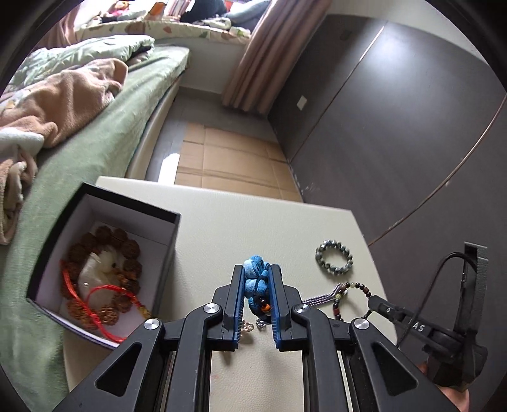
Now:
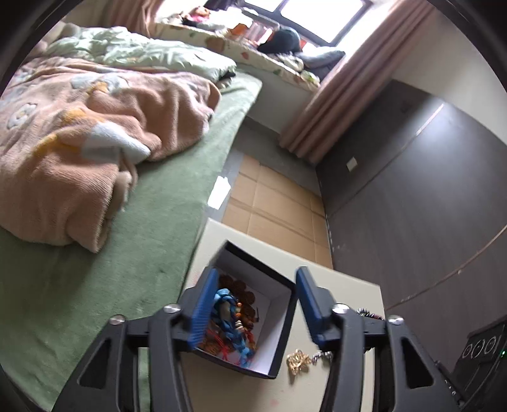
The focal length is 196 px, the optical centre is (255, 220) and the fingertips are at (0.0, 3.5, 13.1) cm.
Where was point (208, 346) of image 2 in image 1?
[71, 310]
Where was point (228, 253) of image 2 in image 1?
[95, 199]
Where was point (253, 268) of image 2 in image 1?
[130, 210]
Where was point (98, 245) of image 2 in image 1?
[5, 236]
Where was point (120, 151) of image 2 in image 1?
[17, 148]
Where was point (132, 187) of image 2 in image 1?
[31, 175]
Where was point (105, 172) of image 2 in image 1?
[1, 168]
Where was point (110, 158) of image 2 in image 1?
[9, 156]
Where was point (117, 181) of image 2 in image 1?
[10, 171]
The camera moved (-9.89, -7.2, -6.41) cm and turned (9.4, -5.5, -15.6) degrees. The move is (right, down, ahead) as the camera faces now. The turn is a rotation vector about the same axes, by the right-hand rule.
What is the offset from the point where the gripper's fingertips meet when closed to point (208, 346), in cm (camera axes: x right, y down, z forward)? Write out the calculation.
In image 1: (71, 310)
Lens distortion: too large to triangulate
Depth ≈ 16.0 cm
Right of the camera ≈ -4.7 cm
Down from the camera ≈ 12.5 cm
Offset = (right, down, depth) - fingertips = (-4.7, 12.5, 16.0) - (0.0, 3.5, 13.1) = (-4.7, 9.0, 2.9) cm
Between the fingers? no
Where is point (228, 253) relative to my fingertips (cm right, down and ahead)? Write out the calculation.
In image 1: (95, 199)
Lens distortion: too large to triangulate
Depth ≈ 21.4 cm
Right of the camera = (x - centre x) × depth / focal length = (228 - 255) × 21.4 / 196 = -2.9 cm
Down from the camera = (y - centre y) × depth / focal length = (253 - 220) × 21.4 / 196 = 3.6 cm
Offset = (right, down, depth) - fingertips = (-2.9, 3.6, 21.4) - (0.0, 3.5, 13.1) = (-2.9, 0.1, 8.3) cm
Between the fingers? no
